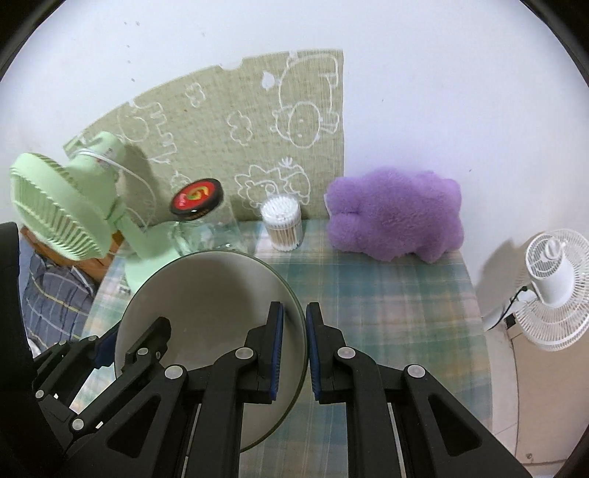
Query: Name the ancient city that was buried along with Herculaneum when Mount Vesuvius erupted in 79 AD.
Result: The city was Pompeii.
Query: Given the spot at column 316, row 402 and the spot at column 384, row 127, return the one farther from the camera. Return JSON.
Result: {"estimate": "spot at column 384, row 127"}
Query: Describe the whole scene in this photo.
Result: A black gripper is in front of a table with a plaid cloth, with a round grey plate at its fingers. At the back of the table are a jar with a red and black lid, a small tub of white sticks and a fluffy purple plush toy. A pale green fan is on the left, a white fan is on the right, and a tan covering with white cartoon drawings hangs on the wall.
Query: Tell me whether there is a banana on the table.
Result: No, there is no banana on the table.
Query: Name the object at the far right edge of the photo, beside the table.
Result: A white fan
